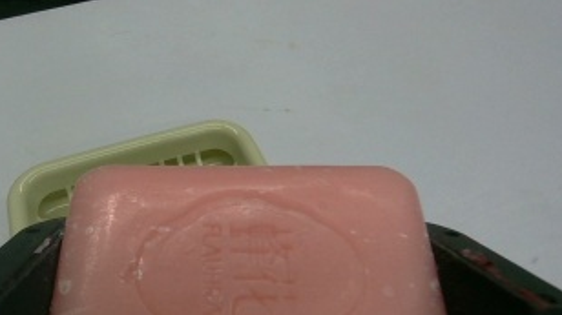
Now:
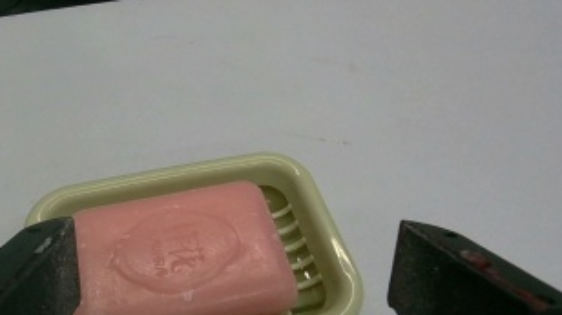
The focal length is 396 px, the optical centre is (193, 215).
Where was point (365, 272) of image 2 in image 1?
hidden
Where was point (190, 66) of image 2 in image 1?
[146, 57]
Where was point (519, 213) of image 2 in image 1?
[438, 155]
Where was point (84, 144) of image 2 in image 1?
[55, 133]
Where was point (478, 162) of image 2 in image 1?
[403, 116]
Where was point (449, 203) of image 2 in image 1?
[379, 152]
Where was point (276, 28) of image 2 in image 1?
[222, 16]
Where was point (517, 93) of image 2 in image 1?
[436, 55]
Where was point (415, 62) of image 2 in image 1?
[347, 36]
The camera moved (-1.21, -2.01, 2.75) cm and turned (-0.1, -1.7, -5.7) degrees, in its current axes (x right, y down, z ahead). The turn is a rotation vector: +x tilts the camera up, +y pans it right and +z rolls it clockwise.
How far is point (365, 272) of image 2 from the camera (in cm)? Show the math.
Match in image 1: hidden, so can't triangulate
Depth ≈ 18.2 cm
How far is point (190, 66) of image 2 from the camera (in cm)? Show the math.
Match in image 1: (146, 57)
Lens distortion: small
Corrected for the turn = (146, 57) rotated by (0.1, 1.7, 5.7) degrees = (174, 53)
Parallax in x = 174 - 190 = -16 px
Pixels from centre = 174 - 193 = -19 px
Depth = (focal length × move right - pixels from centre × move ahead) / parallax = (396 × (-1.21) - (-19) × 2.75) / (-16) = (-479.16 - (-52.25)) / (-16) = -426.91 / (-16) = 26.7 cm
